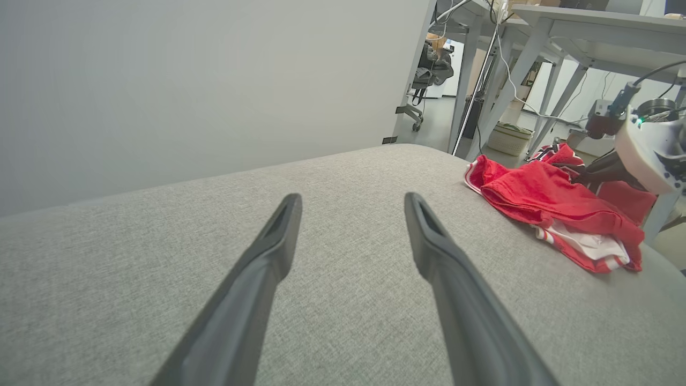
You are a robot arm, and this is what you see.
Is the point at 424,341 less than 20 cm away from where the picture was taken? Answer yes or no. yes
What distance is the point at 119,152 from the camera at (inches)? approximately 16.2 in
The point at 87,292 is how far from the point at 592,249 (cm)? approximately 45.1 cm
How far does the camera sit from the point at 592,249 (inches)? approximately 11.2 in
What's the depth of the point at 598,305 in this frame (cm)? approximately 23.4 cm
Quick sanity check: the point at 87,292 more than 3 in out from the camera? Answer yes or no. yes
